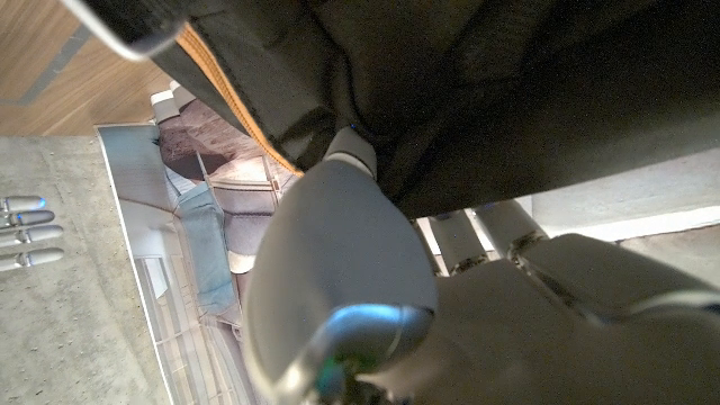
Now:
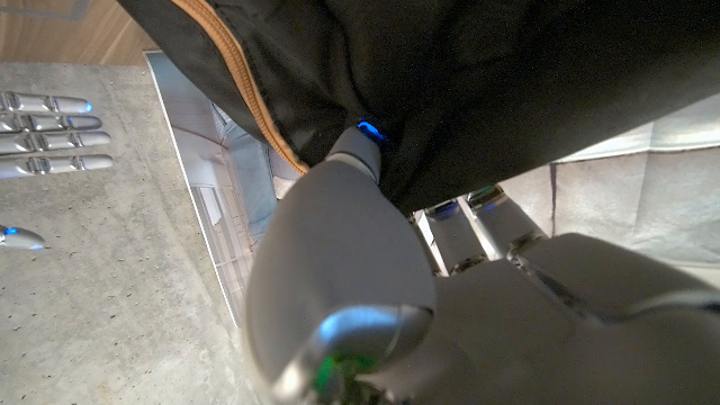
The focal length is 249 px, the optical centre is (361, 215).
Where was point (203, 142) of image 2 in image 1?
[152, 211]
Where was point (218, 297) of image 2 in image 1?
[156, 379]
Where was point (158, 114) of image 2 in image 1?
[103, 182]
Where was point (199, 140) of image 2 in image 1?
[148, 209]
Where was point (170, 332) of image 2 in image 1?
out of view
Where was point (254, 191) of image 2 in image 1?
[207, 262]
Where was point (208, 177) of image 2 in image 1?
[156, 247]
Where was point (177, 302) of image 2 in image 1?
[102, 392]
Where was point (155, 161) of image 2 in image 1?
[94, 231]
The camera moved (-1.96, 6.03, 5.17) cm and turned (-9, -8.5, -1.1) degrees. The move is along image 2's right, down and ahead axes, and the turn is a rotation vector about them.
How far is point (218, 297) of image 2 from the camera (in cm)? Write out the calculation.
Match in image 1: (156, 379)
Lens distortion: small, but non-square pixels can throw off triangulation
Estimated depth ≈ 90.0 cm
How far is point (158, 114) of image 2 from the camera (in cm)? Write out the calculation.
Match in image 1: (103, 182)
Lens distortion: small, but non-square pixels can throw off triangulation
Estimated depth ≈ 78.4 cm
